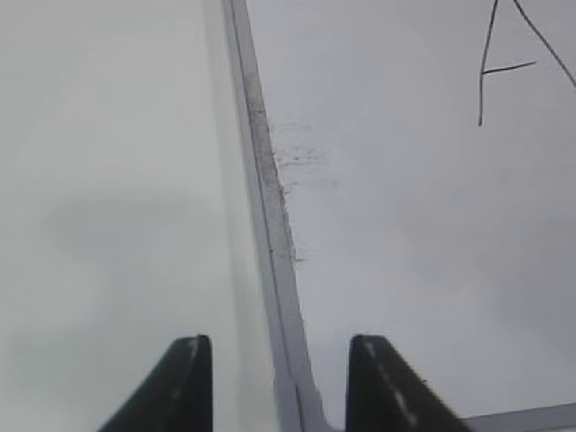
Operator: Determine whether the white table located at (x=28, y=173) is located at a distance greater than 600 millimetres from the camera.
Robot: nope
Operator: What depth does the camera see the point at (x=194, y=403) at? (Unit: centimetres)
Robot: roughly 9.7 centimetres
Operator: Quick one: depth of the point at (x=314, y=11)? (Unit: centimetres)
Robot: roughly 50.2 centimetres
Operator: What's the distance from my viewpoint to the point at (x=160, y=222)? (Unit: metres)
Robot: roughly 0.394 metres
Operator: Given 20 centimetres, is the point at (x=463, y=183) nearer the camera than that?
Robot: nope
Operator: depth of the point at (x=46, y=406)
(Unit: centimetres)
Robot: roughly 33.0 centimetres
